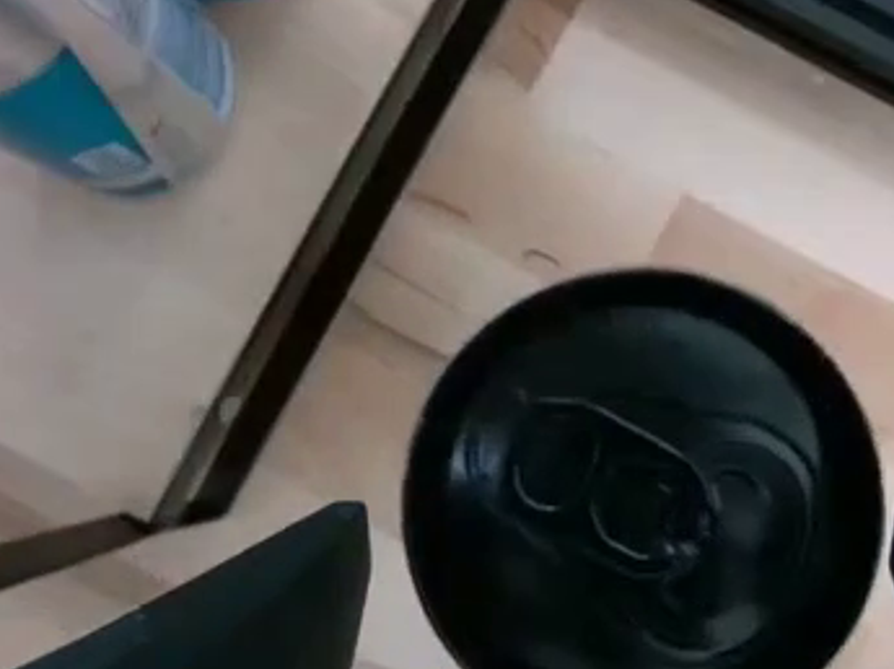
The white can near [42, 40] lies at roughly 138 millimetres from the camera.
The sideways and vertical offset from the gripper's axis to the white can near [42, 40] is 98 millimetres left and 62 millimetres up.
